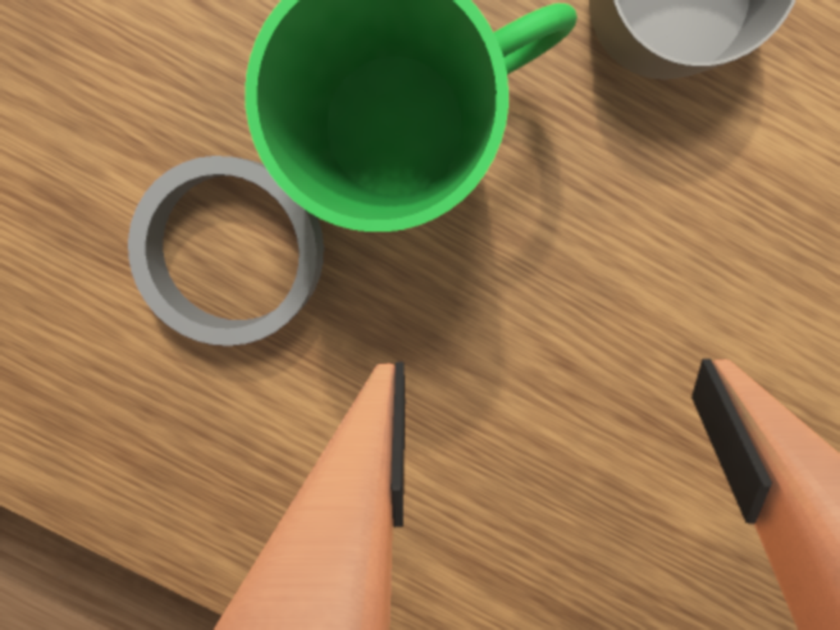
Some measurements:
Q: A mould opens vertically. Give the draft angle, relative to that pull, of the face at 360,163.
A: 90°
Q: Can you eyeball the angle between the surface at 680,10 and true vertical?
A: 90°
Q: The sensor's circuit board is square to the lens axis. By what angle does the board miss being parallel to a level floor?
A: 10°
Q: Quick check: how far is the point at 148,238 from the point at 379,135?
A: 5 in
